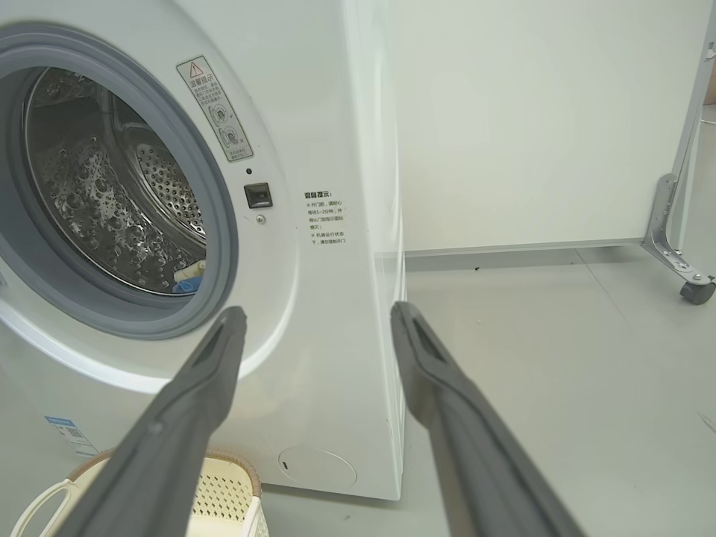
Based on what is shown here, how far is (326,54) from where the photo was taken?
241 mm

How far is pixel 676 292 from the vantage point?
2.854 ft

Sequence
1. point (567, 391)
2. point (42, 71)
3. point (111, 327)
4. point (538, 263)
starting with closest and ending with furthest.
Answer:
point (42, 71) < point (111, 327) < point (567, 391) < point (538, 263)

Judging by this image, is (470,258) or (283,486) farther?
(470,258)

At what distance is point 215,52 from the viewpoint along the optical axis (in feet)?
0.852

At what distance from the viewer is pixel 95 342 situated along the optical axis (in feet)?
1.526

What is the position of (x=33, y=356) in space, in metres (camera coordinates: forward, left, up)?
(0.473, 0.472, -0.130)

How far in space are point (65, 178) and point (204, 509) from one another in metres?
0.533

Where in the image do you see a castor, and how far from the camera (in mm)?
(698, 289), 807 mm

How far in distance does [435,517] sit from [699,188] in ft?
4.689

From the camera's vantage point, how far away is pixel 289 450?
0.486 m

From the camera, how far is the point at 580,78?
2.463 ft

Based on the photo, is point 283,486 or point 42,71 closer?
point 42,71

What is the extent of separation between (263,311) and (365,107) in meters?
0.229

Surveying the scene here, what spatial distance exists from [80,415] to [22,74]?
497 mm

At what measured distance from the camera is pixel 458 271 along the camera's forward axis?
1057 mm

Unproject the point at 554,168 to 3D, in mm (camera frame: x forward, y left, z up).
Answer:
(849, -436, 222)

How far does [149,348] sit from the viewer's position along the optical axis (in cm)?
45.6
